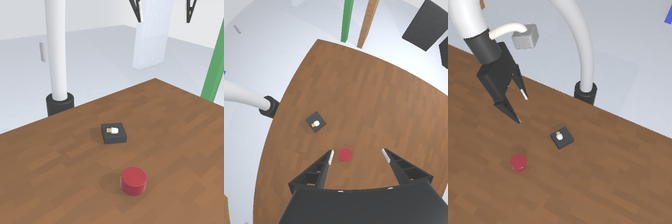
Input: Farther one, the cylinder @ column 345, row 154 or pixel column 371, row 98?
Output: Pixel column 371, row 98
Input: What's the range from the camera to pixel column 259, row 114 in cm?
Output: 138.1 centimeters
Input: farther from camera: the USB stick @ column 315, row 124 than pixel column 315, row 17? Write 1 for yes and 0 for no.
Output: 0
